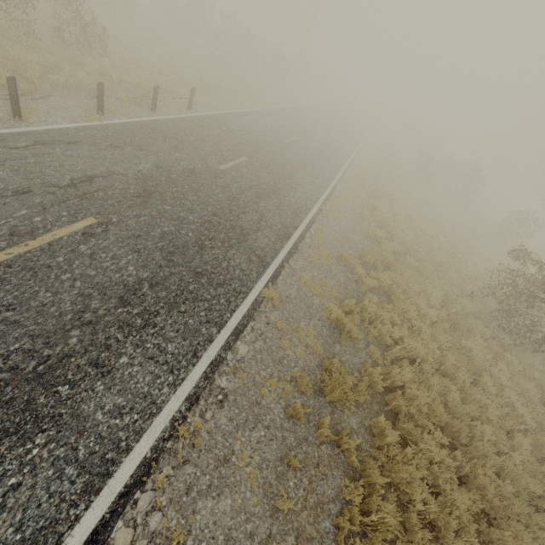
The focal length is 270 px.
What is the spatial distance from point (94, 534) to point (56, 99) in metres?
11.7

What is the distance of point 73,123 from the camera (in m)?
8.34

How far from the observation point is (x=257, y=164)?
11531mm

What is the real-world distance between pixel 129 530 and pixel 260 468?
1758mm

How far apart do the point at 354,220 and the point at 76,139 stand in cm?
1059

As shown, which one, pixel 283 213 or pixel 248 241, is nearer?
pixel 248 241

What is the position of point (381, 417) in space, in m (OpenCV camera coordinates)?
(2.15, 2.85, 5.35)

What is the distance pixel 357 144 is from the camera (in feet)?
83.1

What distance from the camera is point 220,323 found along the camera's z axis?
539 centimetres

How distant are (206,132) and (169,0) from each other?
889 inches

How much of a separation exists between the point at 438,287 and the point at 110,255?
1136cm

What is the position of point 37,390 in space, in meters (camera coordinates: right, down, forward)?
(-2.99, 1.50, 3.46)

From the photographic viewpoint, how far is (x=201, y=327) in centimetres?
513

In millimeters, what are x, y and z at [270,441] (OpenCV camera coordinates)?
(-35, 2748, 4430)

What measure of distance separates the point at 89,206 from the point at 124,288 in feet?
7.75

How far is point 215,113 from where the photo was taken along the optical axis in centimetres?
1424

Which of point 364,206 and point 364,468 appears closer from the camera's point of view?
point 364,468

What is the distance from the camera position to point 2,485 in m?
2.83

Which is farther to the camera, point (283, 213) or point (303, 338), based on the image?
point (283, 213)

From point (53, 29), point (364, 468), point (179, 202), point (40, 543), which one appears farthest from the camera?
point (53, 29)

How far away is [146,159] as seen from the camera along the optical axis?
8211mm

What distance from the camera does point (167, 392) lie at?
4129 millimetres

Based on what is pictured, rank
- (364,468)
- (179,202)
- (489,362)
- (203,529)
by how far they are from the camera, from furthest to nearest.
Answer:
(489,362) > (179,202) > (364,468) > (203,529)
